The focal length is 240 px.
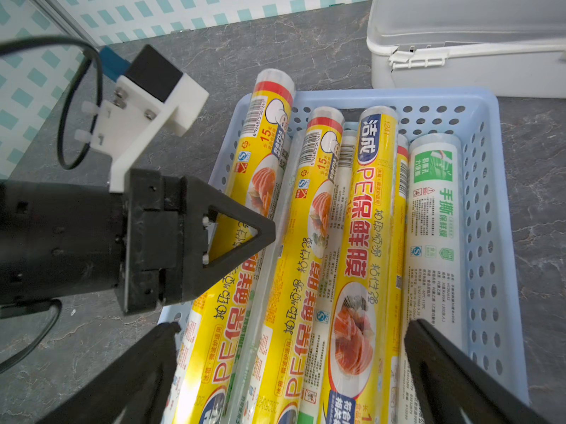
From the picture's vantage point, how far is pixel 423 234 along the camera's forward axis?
0.211 meters

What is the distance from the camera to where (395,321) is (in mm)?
205

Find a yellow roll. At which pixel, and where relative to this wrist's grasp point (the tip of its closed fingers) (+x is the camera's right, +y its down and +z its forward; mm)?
[266, 146], offset (-17, -102, 112)

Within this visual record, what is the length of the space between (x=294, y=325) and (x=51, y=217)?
0.159 meters

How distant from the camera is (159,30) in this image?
1.937 feet

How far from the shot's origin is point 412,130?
0.836 feet

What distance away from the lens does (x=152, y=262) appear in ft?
0.389

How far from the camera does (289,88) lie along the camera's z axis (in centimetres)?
22.9

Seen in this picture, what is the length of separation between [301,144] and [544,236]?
0.257 meters

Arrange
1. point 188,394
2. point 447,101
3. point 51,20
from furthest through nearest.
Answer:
point 51,20, point 447,101, point 188,394

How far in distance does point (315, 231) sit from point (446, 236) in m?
0.113

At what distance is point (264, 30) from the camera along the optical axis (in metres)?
0.463

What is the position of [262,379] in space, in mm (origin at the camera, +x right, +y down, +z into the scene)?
(-15, 113, 176)

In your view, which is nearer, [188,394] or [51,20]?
[188,394]

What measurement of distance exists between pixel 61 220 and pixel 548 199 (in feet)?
1.279

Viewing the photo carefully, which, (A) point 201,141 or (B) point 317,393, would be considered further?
(A) point 201,141

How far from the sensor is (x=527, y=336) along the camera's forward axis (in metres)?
0.201

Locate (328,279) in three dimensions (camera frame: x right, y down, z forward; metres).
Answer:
(0.043, 0.058, 0.221)
